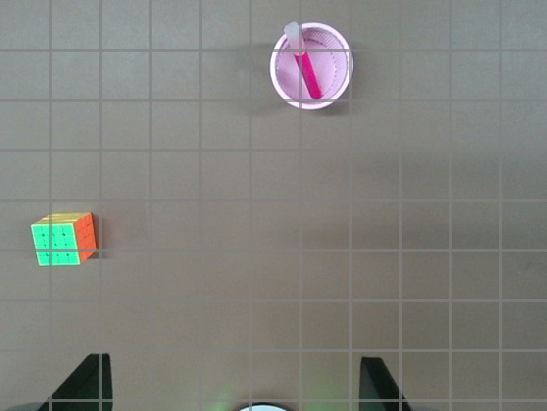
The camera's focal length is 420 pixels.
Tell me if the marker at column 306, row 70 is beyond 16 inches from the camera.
Yes
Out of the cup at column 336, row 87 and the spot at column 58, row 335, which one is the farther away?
spot at column 58, row 335
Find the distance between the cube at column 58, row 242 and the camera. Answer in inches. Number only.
22.2
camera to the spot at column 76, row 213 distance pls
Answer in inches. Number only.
23.9
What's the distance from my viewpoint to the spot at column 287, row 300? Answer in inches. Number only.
25.4
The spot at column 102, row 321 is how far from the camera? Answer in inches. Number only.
25.9
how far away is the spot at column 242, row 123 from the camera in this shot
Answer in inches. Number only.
22.8
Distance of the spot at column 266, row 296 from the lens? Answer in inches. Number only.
25.3
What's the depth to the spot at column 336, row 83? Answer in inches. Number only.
20.1
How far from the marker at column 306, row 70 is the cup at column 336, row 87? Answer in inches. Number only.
1.6
